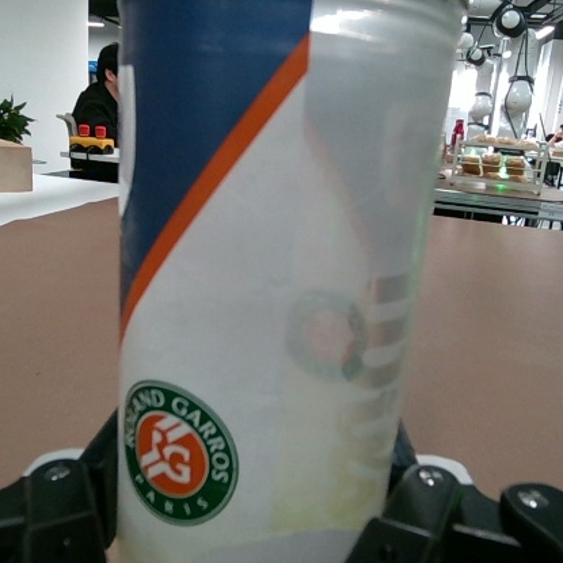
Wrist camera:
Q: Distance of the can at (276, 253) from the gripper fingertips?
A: 9.8cm.
